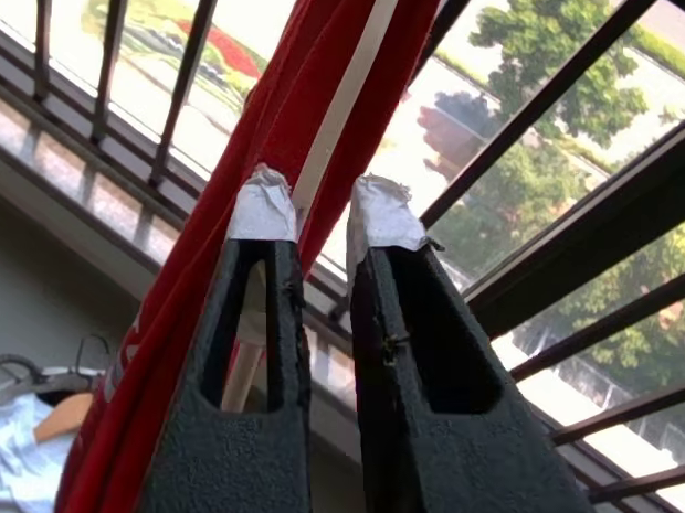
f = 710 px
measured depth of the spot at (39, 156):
49in
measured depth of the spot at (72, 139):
49in
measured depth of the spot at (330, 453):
54in
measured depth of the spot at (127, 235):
49in
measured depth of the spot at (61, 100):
50in
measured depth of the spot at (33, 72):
48in
